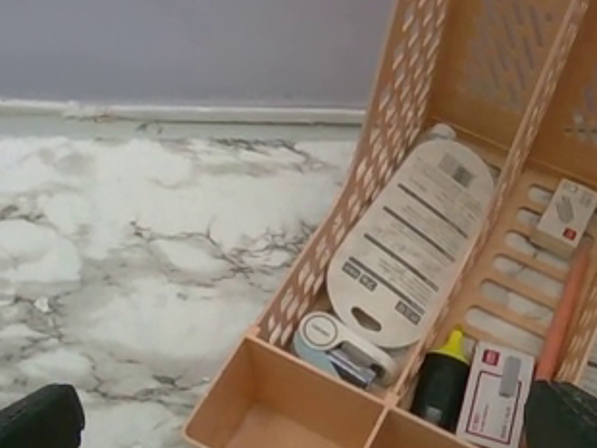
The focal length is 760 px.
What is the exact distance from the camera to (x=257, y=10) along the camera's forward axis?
54.5 cm

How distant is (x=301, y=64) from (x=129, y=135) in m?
0.139

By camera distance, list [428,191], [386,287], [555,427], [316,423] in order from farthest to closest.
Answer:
[428,191]
[386,287]
[316,423]
[555,427]

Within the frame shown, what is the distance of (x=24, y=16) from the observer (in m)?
0.550

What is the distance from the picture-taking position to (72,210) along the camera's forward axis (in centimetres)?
54.3

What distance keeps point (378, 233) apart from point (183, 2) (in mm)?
208

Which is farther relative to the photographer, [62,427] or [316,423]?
[316,423]

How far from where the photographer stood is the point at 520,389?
443mm

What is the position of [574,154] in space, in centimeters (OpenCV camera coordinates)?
(19.4, -4.8, 53.0)

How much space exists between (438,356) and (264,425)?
0.371 ft

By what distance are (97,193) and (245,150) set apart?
112 millimetres

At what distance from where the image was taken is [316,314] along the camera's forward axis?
18.02 inches

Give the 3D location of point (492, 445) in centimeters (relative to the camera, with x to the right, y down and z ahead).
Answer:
(11.2, 12.8, 42.2)

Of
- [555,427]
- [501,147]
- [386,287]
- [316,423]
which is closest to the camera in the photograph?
[555,427]

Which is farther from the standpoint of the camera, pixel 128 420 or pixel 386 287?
pixel 386 287

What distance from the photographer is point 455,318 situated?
0.487m

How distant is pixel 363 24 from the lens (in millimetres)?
553

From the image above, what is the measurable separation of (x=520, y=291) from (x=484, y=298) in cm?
2.7

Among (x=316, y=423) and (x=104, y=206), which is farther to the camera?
(x=104, y=206)

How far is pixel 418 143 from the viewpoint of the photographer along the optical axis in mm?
553

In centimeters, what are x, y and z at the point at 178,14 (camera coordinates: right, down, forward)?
(-8.3, -14.4, 54.9)

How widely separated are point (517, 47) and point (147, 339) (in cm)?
30.1

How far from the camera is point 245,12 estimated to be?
546 millimetres
